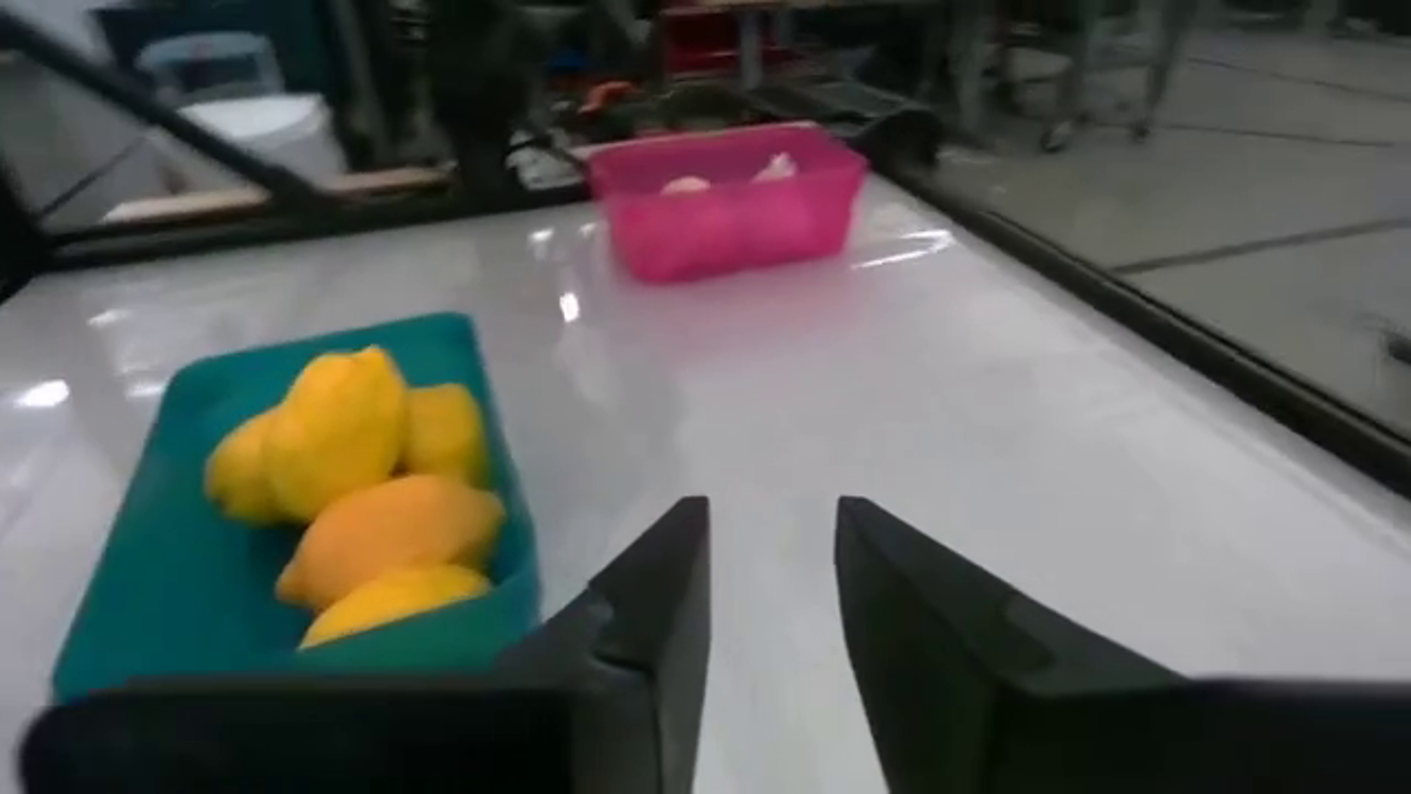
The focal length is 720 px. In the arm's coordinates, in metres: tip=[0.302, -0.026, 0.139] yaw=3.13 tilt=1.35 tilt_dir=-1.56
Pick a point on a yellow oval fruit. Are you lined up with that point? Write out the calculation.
Yellow oval fruit: at (408, 592)
Spot straight below the gripper: below the image
Gap right in the image ≈ -0.114 m
Gap up in the image ≈ 0.075 m
Image right, in the arm's axes = (cos(yaw), sin(yaw)) = (cos(3.13), sin(3.13)) = (-1.000, 0.012)
Image up, in the arm's axes = (-sin(yaw), cos(yaw)) = (-0.012, -1.000)
Move = gap right × image right + gap up × image up = -0.114 × (-1.000, 0.012) + 0.075 × (-0.012, -1.000) = (0.113, -0.076) m
Goal = tip + move = (0.302, -0.026) + (0.113, -0.076) = (0.415, -0.102) m
Distance to move = √(0.113² + (-0.076)²) = 0.136 m
Lined up (within 0.02 m)? 0.136 ≥ 0.02, so no
